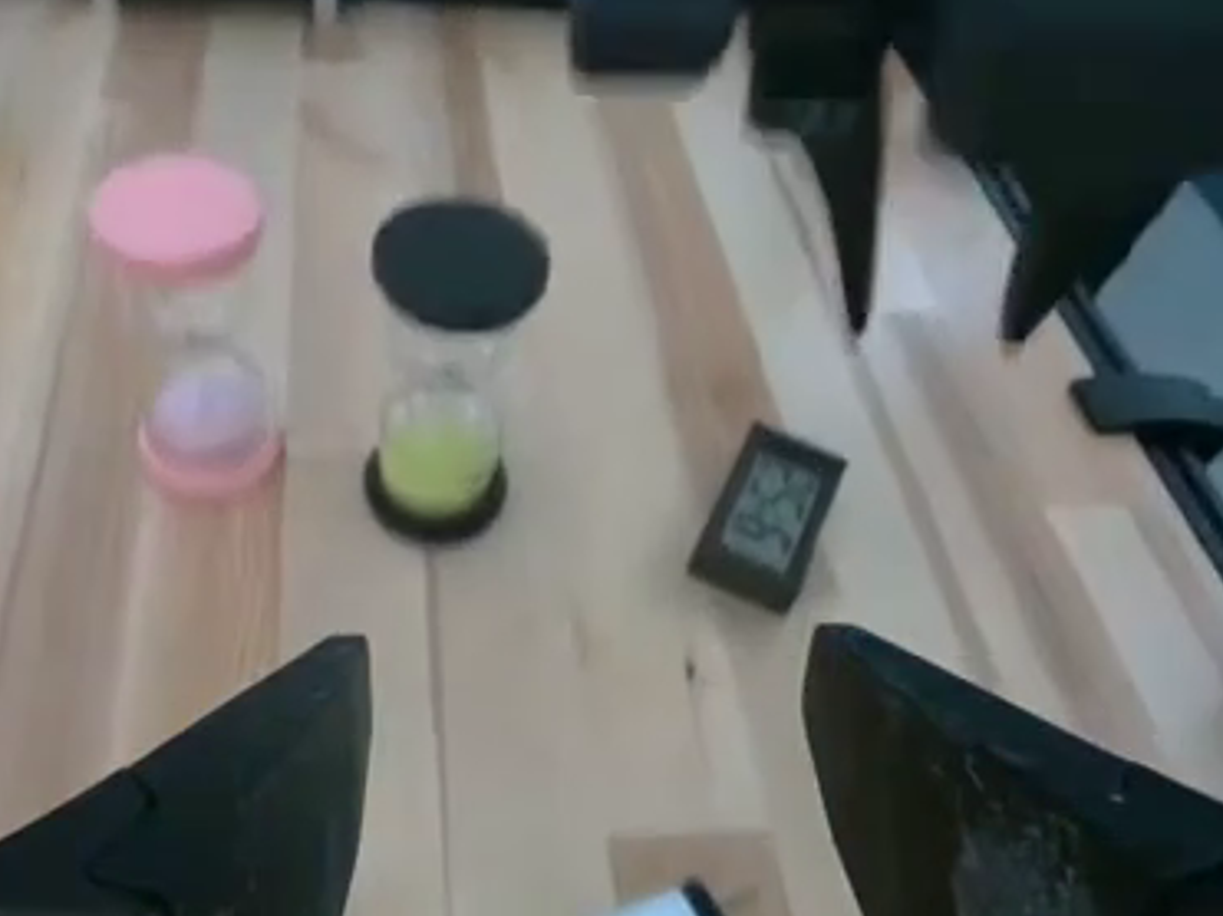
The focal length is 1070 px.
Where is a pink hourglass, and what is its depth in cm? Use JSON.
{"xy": [179, 205], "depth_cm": 27.6}
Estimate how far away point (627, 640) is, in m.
0.324
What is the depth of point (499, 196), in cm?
45.5
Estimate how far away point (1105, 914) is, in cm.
6.2
